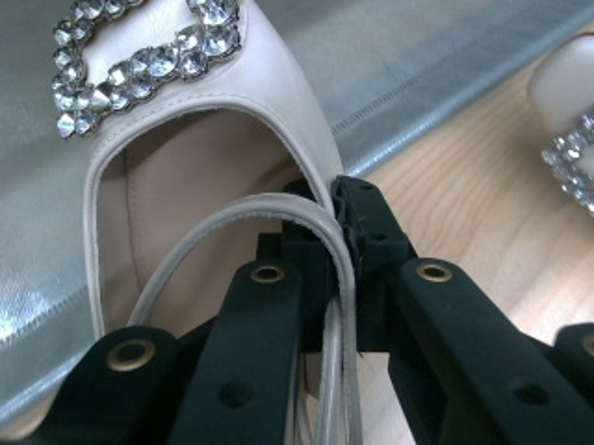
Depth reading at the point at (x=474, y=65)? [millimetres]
207
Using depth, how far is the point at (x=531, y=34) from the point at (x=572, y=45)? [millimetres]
82
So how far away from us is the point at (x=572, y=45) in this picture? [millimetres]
145
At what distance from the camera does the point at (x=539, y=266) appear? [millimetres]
177
